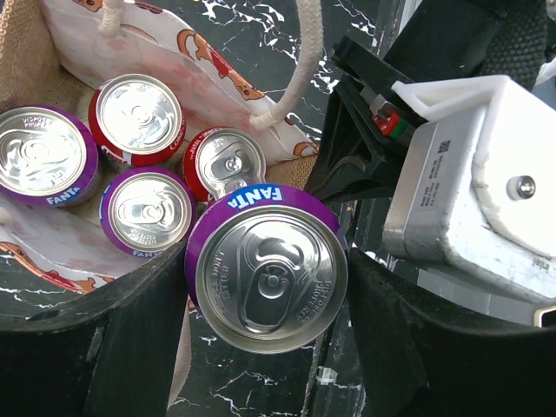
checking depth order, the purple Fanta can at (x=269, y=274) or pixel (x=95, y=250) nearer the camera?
the purple Fanta can at (x=269, y=274)
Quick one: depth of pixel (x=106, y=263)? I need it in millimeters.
250 millimeters
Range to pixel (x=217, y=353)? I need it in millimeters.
361 millimeters
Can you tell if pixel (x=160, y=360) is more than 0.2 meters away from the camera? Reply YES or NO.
NO
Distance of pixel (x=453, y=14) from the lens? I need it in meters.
0.128 meters
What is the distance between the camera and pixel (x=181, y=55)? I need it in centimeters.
23.7 centimeters
